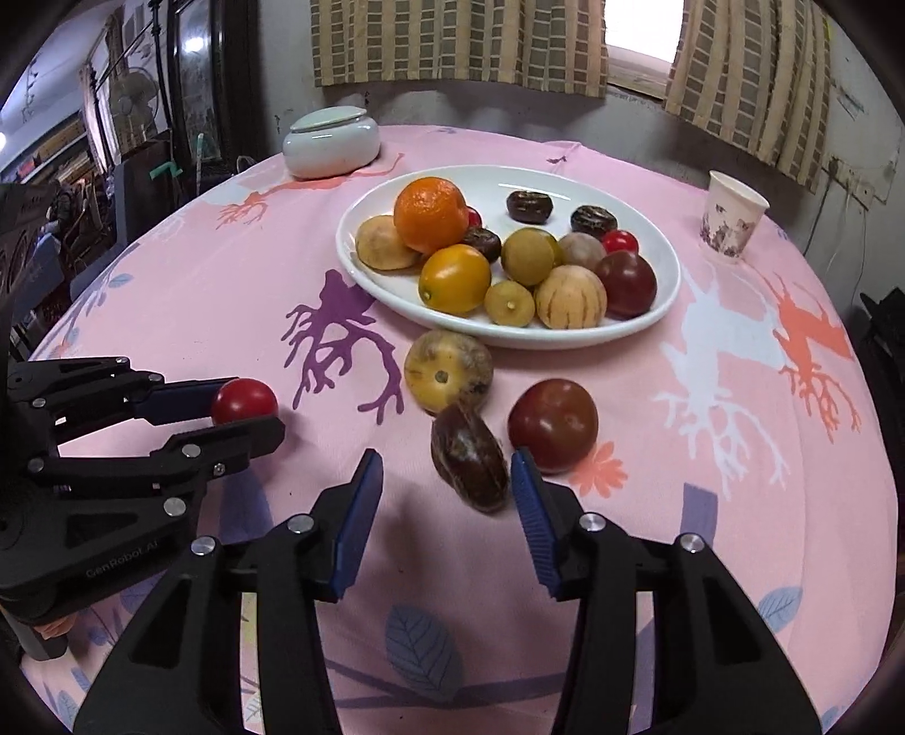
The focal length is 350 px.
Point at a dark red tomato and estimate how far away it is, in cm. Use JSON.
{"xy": [554, 417], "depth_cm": 13.2}
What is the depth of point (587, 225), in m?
0.255
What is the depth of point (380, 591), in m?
0.116
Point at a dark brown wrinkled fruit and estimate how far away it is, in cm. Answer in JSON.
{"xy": [466, 455], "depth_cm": 12.0}
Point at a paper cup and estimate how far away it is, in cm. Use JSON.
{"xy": [721, 230], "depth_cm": 24.8}
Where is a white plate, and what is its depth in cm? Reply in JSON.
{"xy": [485, 187], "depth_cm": 31.1}
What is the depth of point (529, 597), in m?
0.113
